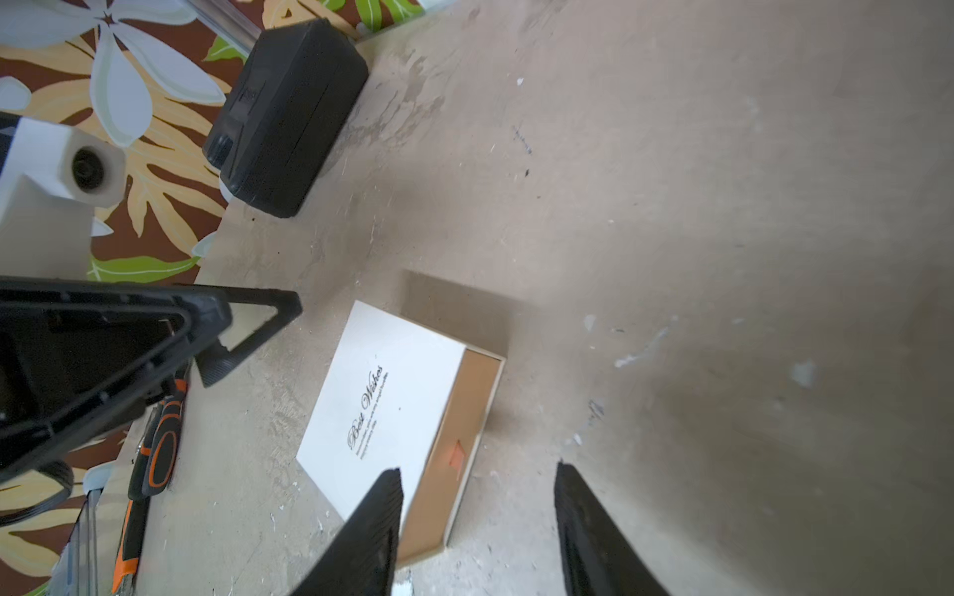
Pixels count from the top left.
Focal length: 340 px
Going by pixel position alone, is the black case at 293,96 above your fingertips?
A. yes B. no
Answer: A
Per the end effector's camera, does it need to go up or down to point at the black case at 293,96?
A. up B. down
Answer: A
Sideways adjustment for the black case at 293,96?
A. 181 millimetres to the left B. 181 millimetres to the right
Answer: A
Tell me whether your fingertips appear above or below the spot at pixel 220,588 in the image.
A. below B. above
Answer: B
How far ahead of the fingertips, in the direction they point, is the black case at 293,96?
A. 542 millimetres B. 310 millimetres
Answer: B
